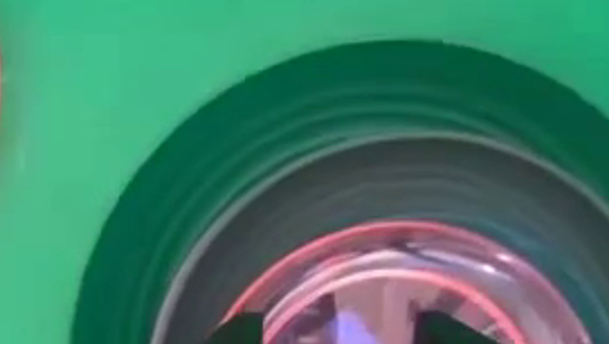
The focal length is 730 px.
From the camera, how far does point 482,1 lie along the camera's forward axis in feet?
1.025

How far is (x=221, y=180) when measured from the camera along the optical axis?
263 millimetres

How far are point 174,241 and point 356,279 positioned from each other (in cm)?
6.7

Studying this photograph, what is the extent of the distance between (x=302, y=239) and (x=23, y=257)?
0.364ft

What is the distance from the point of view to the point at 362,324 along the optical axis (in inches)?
10.51

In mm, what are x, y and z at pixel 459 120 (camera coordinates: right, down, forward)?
(56, -18, 273)

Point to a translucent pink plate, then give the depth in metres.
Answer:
(380, 275), 0.266 metres

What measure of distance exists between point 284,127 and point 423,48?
0.060 m

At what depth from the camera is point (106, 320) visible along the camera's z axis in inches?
9.80

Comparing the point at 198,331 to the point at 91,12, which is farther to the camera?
the point at 91,12

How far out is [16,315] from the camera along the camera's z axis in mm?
276

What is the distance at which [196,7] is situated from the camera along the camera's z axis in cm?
29.8

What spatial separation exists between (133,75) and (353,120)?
91mm

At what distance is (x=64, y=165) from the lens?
0.285 metres

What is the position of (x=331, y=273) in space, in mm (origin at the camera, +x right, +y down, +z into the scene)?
(9, 37, 265)

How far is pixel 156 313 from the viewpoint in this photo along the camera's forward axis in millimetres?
252
